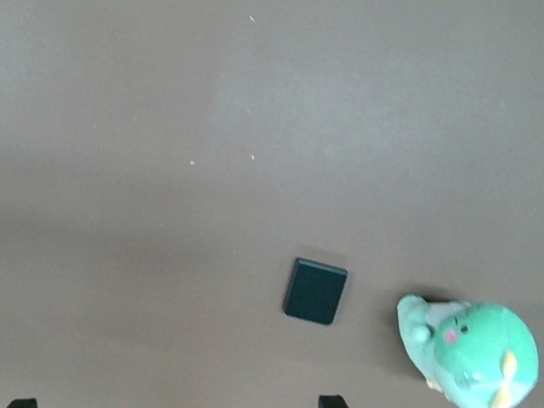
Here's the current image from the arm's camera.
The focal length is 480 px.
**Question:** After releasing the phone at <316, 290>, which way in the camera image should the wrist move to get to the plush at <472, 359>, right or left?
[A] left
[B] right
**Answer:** B

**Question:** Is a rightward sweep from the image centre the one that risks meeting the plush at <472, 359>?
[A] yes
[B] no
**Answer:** A

